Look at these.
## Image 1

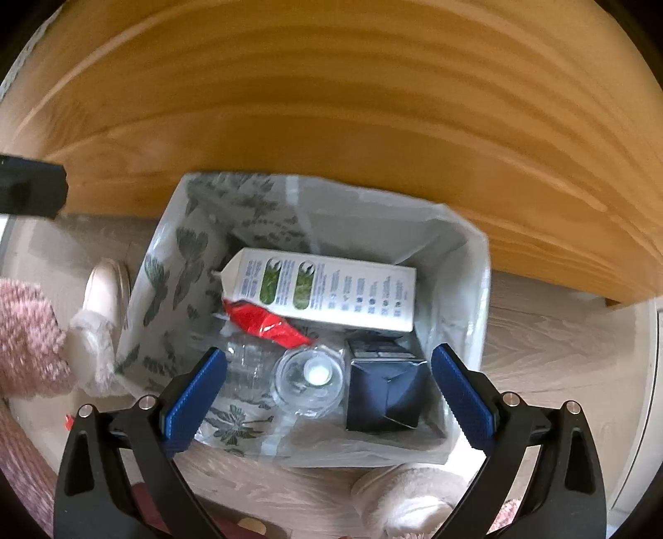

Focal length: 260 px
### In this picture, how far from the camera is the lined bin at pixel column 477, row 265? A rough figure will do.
6 inches.

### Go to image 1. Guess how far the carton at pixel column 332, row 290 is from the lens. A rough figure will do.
11 inches.

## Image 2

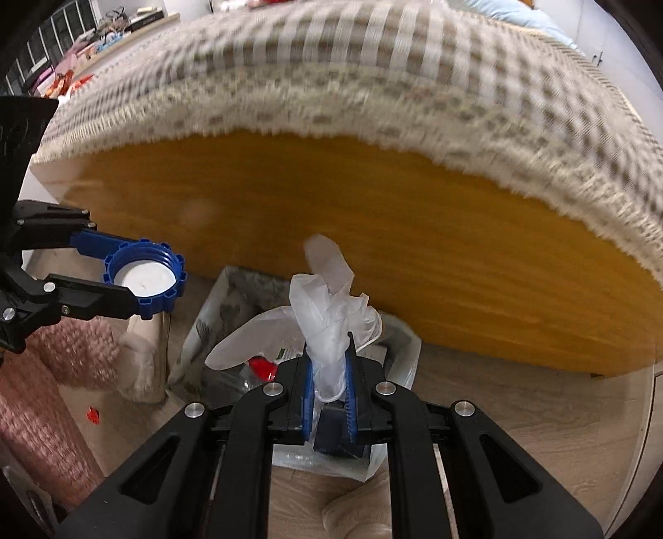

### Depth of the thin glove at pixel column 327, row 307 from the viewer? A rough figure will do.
5 inches.

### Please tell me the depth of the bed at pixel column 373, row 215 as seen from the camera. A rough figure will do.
6 inches.

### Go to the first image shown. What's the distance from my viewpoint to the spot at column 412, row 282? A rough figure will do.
10 inches.

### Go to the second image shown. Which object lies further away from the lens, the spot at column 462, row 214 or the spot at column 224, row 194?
The spot at column 224, row 194.

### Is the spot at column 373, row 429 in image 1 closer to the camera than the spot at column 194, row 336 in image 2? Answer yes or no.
Yes.

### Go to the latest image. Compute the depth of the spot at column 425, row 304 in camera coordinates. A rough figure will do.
10 inches.

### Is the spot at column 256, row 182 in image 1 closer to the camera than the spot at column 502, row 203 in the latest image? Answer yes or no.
No.

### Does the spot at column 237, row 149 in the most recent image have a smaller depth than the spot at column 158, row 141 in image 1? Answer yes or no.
Yes.

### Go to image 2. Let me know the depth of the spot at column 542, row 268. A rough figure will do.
5 inches.

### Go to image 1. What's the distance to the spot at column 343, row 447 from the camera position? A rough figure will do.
6 inches.

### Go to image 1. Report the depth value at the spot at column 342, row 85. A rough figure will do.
4 inches.

